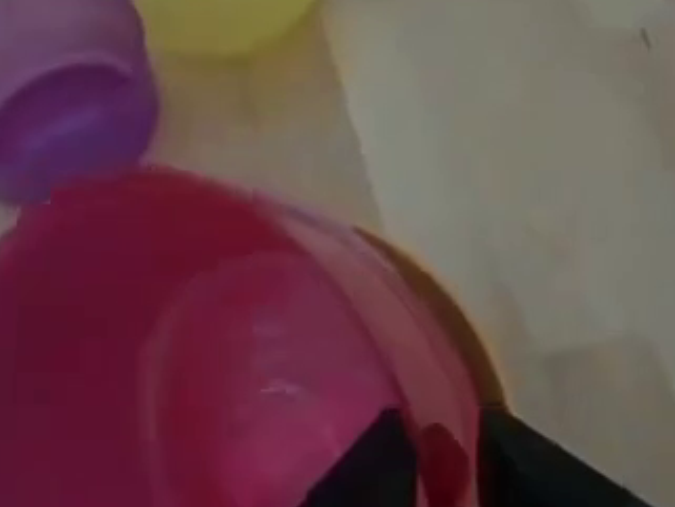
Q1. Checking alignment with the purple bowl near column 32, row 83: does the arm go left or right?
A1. For the purple bowl near column 32, row 83, it's left.

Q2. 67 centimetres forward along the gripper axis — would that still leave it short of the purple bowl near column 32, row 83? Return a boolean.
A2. false

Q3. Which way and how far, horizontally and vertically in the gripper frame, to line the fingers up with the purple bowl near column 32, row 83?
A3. The gripper should go 20.0 centimetres to the left and 5.1 centimetres up.

